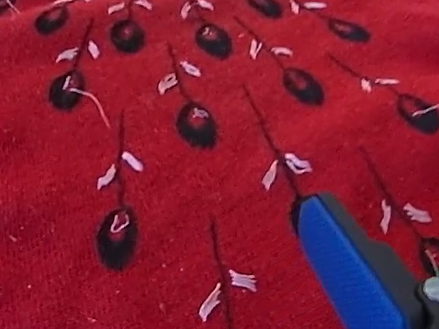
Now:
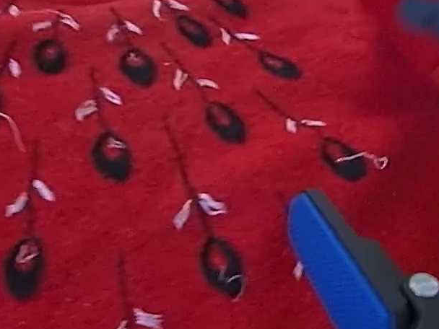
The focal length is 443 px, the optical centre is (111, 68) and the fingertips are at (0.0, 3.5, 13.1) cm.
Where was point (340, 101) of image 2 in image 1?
[410, 59]
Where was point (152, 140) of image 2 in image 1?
[235, 107]
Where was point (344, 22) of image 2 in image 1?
out of view
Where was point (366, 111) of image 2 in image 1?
[435, 67]
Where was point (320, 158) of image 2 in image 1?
[397, 113]
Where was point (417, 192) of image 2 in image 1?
out of view
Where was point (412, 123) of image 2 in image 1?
out of view
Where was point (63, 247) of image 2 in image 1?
[155, 215]
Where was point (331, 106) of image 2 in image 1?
[401, 65]
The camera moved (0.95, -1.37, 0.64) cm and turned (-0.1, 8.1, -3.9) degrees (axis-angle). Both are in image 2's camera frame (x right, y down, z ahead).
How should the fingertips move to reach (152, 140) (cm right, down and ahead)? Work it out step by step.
Same point in image 1: (235, 107)
Lens distortion: small
Corrected for the turn = (235, 107) rotated by (0.1, -8.1, 3.9) degrees = (167, 111)
Parallax in y = 111 - 140 = -29 px
Pixels from centre = 111 - 68 = 43 px
Depth = (focal length × move down - pixels from centre × move ahead) / parallax = (443 × (-1.37) - 43 × 0.64) / (-29) = (-606.91 - 27.52) / (-29) = -634.43 / (-29) = 21.9 cm
Right of the camera = (x - centre x) × depth / focal length = (152 - 111) × 21.9 / 443 = 2.0 cm
Down from the camera = (y - centre y) × depth / focal length = (140 - 68) × 21.9 / 443 = 3.6 cm
Offset = (right, down, depth) - fingertips = (2.0, 3.6, 21.9) - (0.0, 3.5, 13.1) = (2.0, 0.1, 8.8) cm
Would closing now pinch that exact spot? no
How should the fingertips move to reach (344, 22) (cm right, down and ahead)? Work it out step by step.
Same point in image 1: out of view, so can't triangulate
Depth ≈ 29.2 cm
Right of the camera ≈ 17.1 cm
Down from the camera ≈ -3.4 cm
Offset = (right, down, depth) - fingertips = (17.1, -3.4, 29.2) - (0.0, 3.5, 13.1) = (17.1, -6.9, 16.1) cm
Would closing now pinch that exact spot? no
